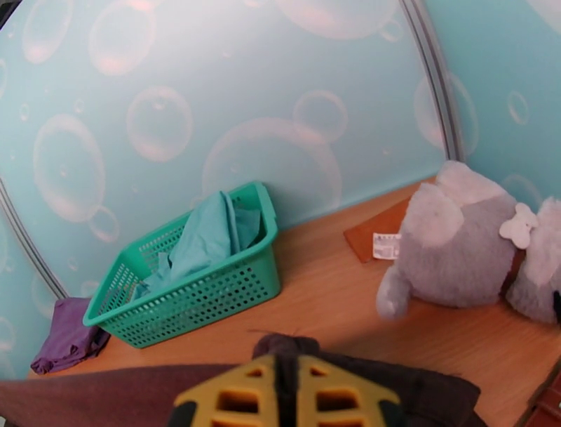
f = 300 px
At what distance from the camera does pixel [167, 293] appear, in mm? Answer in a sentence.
From the lens, pixel [167, 293] is about 354 mm away.
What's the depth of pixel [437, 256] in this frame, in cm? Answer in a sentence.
Pixel [437, 256] is at a depth of 23.7 cm.
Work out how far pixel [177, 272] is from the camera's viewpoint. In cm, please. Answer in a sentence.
Pixel [177, 272] is at a depth of 41.1 cm.
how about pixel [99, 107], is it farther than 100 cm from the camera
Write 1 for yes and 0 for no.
0
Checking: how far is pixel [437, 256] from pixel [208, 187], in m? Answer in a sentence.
distance from pixel [437, 256] to pixel [208, 187] is roughly 0.470 m
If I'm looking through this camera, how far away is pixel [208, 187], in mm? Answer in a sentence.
Looking through the camera, pixel [208, 187] is about 590 mm away.
